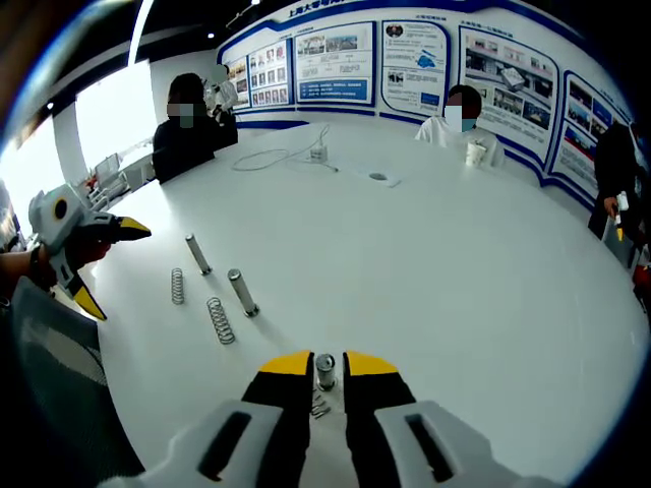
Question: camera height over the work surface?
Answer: Approximately 0.18 m.

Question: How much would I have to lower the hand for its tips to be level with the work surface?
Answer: Approximately 0.05 m.

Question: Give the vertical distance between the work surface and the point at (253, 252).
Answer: Approximately 0.00 m.

